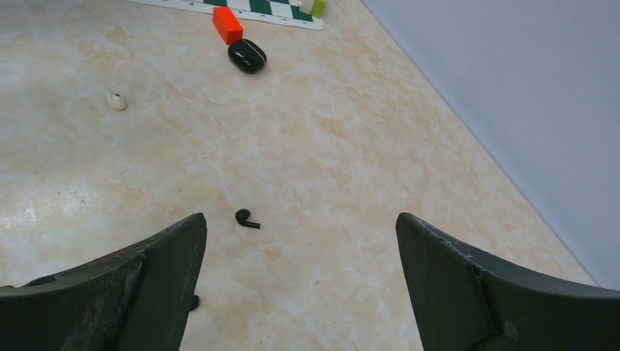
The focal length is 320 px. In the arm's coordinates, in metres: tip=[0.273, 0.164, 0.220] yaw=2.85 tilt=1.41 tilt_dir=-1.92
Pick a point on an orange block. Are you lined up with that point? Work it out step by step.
Orange block: at (227, 25)
Spot straight below the gripper: (234, 297)
Offset right in the picture ≈ -0.062 m
Offset up in the picture ≈ 0.360 m
Picture right, in the arm's axes = (cos(yaw), sin(yaw)) = (cos(2.85), sin(2.85)) = (-0.958, 0.287)
Picture up, in the arm's axes = (-sin(yaw), cos(yaw)) = (-0.287, -0.958)
Move = offset right × picture right + offset up × picture up = -0.062 × (-0.958, 0.287) + 0.360 × (-0.287, -0.958) = (-0.044, -0.363) m
New position = tip + move = (0.273, 0.164) + (-0.044, -0.363) = (0.229, -0.199) m
Distance to move = √((-0.044)² + (-0.363)²) = 0.366 m
Lined up (within 0.02 m)? 0.366 ≥ 0.02, so no
